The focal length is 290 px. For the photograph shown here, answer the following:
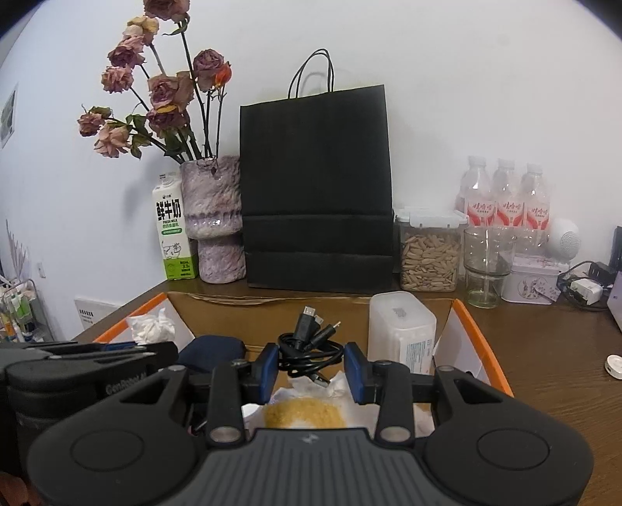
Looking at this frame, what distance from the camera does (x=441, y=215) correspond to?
1.395ft

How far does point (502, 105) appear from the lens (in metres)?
0.389

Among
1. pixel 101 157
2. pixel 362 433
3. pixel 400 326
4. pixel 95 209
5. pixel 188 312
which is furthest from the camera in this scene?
pixel 95 209

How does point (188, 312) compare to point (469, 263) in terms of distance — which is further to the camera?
point (469, 263)

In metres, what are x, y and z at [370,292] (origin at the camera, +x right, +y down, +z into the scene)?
(0.095, 0.019, 0.470)

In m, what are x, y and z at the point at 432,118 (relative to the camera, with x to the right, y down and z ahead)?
(0.225, -0.303, 0.445)

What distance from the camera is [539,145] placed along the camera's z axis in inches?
15.40

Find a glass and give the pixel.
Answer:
(486, 264)

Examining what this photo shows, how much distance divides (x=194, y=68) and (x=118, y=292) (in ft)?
2.610

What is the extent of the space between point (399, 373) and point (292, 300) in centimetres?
21.6

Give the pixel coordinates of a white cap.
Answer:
(614,366)

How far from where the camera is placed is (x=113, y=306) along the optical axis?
34.47 inches

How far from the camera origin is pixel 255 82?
0.498m

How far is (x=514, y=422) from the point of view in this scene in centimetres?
5.1

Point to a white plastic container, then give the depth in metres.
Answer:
(402, 332), 0.206 metres

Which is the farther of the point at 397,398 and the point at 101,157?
the point at 101,157

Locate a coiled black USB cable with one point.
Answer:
(311, 344)

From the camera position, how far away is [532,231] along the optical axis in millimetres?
414

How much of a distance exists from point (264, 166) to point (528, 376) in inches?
19.07

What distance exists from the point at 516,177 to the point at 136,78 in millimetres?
962

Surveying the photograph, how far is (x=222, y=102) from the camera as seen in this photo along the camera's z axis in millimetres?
528

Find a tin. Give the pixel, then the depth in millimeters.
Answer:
(535, 278), 368 millimeters
